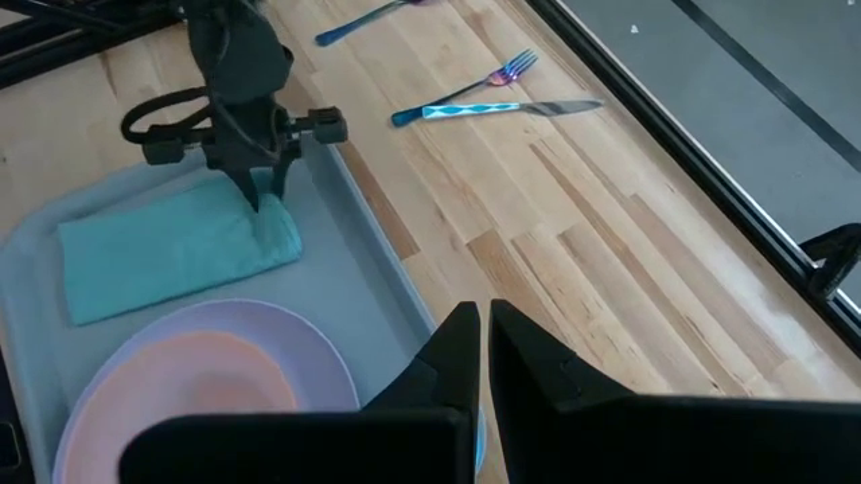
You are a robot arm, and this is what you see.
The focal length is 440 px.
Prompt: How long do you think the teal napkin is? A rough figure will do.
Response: 234 millimetres.

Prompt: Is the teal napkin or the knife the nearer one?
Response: The teal napkin.

